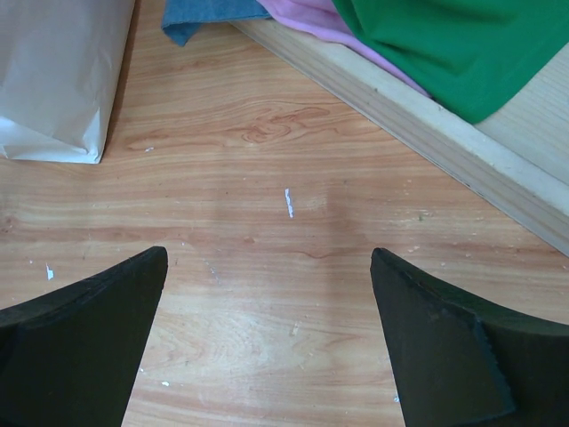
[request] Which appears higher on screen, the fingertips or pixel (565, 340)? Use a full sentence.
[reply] In the image, the fingertips appear higher than pixel (565, 340).
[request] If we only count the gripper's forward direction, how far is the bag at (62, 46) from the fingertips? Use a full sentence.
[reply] Projected onto the approach axis, the distance from the fingertips to the bag at (62, 46) comes to 203 millimetres.
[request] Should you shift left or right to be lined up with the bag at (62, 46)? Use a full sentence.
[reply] In this image, the bag at (62, 46) sits on the gripper's left.
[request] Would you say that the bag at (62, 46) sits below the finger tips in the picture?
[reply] No.
